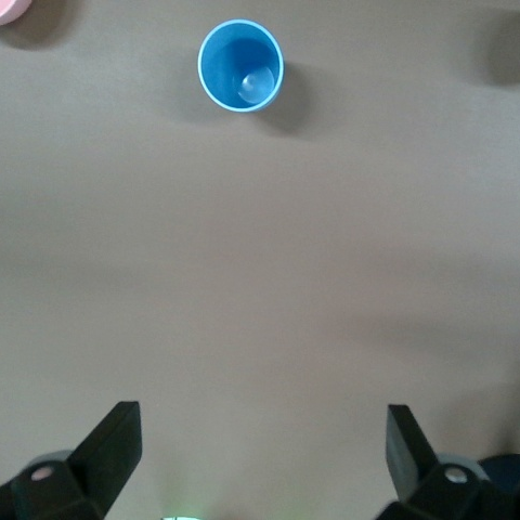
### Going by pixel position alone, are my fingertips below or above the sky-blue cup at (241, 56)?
The fingertips appear below the sky-blue cup at (241, 56) in the photo.

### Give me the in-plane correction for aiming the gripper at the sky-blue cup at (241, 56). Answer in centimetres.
Move 4.5 centimetres to the left and 24.7 centimetres up.

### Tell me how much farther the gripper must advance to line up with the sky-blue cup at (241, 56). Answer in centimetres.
About 32.1 centimetres along the axis.

